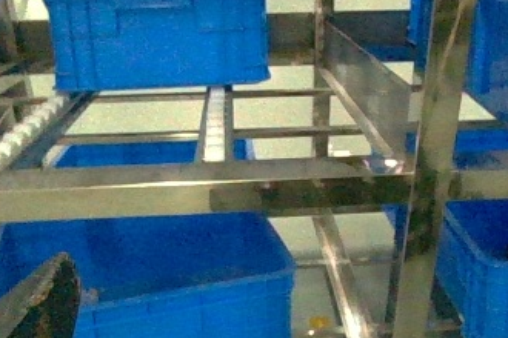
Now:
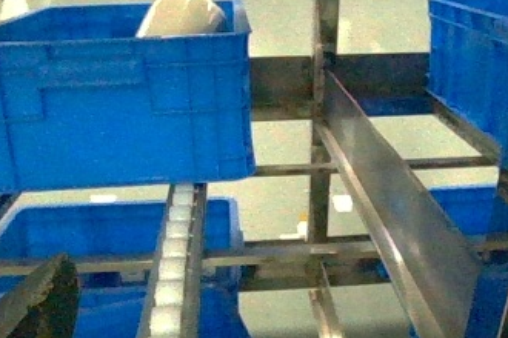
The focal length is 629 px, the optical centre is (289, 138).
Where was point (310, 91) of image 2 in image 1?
[312, 41]
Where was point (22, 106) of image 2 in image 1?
[102, 25]
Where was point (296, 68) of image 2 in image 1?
[302, 22]
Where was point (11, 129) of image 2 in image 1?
[93, 42]
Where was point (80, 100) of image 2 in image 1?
[144, 20]
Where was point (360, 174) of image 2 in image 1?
[349, 89]
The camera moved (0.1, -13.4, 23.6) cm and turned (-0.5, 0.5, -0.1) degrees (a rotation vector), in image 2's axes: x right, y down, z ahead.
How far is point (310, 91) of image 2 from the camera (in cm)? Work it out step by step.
Same point in image 1: (312, 41)
Lens distortion: small
With the camera's turn undone = (312, 41) rotated by (0.5, -0.5, 0.1) degrees = (307, 35)
Disparity in y = 35 - 91 = -56 px
Pixels from centre = 35 - 138 = -103 px
Depth = (focal length * move down - pixels from centre * move ahead) / disparity = (629 * (-13.4) - (-103) * 23.6) / (-56) = (-8428.6 - (-2430.8)) / (-56) = -5997.8 / (-56) = 107.1 cm
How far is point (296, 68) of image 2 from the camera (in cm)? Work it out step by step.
Same point in image 1: (302, 22)
Lens distortion: small
With the camera's turn undone = (302, 22) rotated by (0.5, -0.5, 0.1) degrees = (297, 16)
Disparity in y = 16 - 68 = -52 px
Pixels from centre = 16 - 138 = -122 px
Depth = (focal length * move down - pixels from centre * move ahead) / disparity = (629 * (-13.4) - (-122) * 23.6) / (-52) = (-8428.6 - (-2879.2)) / (-52) = -5549.4 / (-52) = 106.7 cm
